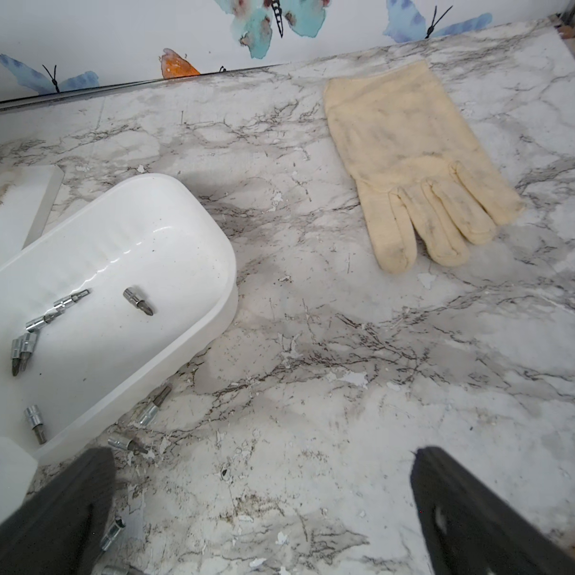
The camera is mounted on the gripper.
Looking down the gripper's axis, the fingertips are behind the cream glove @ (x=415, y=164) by 277 mm.
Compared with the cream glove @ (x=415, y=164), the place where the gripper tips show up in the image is lower.
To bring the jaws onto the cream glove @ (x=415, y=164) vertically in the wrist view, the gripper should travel 45 mm up.
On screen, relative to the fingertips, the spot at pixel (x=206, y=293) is higher.
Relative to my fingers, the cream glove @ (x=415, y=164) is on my right.
